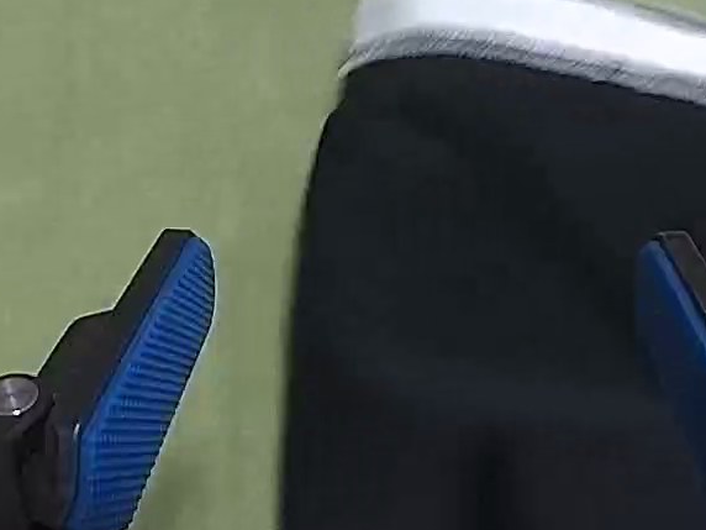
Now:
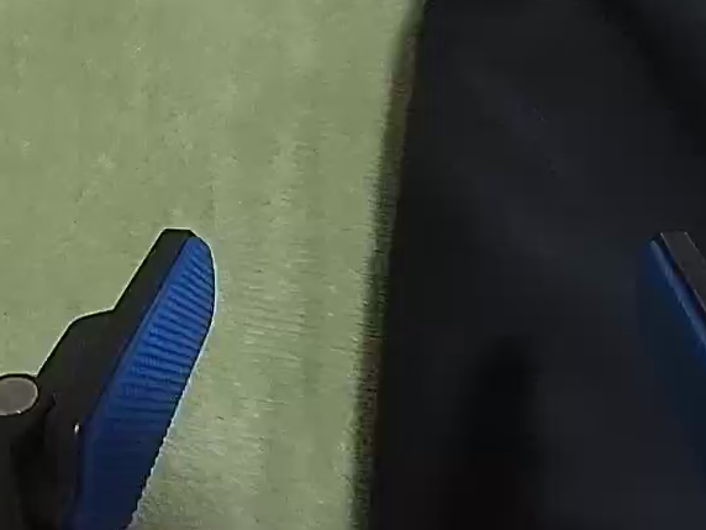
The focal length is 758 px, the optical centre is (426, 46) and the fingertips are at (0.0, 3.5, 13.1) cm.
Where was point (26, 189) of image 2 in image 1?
[8, 347]
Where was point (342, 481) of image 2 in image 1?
out of view
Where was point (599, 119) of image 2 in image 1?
[443, 253]
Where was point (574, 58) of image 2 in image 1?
[423, 204]
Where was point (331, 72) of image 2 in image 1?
[250, 238]
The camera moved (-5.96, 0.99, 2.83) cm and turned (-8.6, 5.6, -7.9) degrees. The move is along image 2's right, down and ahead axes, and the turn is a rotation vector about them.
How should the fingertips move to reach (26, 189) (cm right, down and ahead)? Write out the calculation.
In image 1: (8, 347)
Lens distortion: too large to triangulate
Depth ≈ 15.8 cm
Right of the camera ≈ -9.4 cm
Down from the camera ≈ 3.3 cm
Offset = (right, down, depth) − fingertips = (-9.4, 3.3, 15.8) − (0.0, 3.5, 13.1) = (-9.4, -0.2, 2.7) cm
Between the fingers? no
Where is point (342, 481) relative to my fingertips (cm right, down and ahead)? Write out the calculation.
In image 1: out of view, so can't triangulate
Depth ≈ 14.8 cm
Right of the camera ≈ -1.9 cm
Down from the camera ≈ 9.6 cm
Offset = (right, down, depth) − fingertips = (-1.9, 9.6, 14.8) − (0.0, 3.5, 13.1) = (-1.9, 6.1, 1.7) cm
Between the fingers? no
